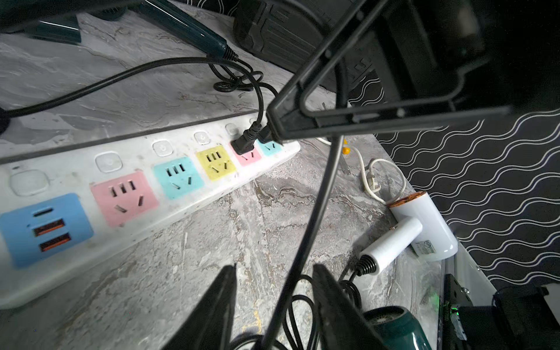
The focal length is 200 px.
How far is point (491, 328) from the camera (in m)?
0.32
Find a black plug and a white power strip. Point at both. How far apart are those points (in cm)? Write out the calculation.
Black plug: at (242, 145), depth ≈ 22.8 cm
White power strip: at (86, 201), depth ≈ 13.8 cm
Gap across the image ≈ 10.6 cm
Depth gap = 22.8 - 13.8 = 9.0 cm
Distance = √(gap across the image² + depth gap²) = √(10.6² + 9.0²) = 13.9 cm
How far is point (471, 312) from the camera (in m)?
0.35
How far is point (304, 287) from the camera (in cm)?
23.1
